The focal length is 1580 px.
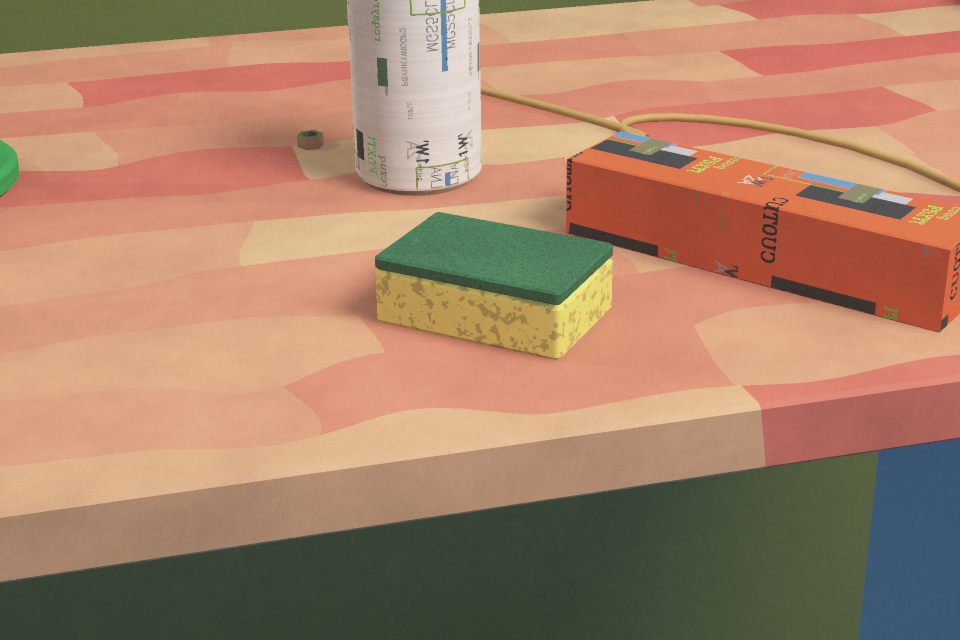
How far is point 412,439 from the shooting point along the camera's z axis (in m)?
0.588

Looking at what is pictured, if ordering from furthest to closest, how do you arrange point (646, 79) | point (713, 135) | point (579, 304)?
point (646, 79), point (713, 135), point (579, 304)

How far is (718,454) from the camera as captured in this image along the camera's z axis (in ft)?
2.008

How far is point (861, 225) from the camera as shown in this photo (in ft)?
2.181

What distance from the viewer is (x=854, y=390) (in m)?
0.617

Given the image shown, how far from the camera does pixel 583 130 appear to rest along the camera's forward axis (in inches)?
35.21

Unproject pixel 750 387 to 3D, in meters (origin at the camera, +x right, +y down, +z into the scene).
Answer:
(0.106, 0.026, 0.620)

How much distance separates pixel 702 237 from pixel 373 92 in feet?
0.610

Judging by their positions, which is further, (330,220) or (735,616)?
(735,616)

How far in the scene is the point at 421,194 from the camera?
2.649 ft

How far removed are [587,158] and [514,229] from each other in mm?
76

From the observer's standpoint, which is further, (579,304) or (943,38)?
(943,38)

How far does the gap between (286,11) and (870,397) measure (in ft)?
2.504

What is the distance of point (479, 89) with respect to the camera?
0.808 metres

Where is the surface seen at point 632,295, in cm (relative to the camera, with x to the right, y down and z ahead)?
(6.7, -1.1, 69.7)

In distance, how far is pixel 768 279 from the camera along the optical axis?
2.297ft

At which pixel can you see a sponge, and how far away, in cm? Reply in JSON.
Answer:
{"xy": [495, 284], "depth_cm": 63.9}

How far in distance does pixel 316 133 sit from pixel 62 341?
0.835 ft

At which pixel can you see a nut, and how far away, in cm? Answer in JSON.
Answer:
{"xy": [310, 139], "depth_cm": 87.0}
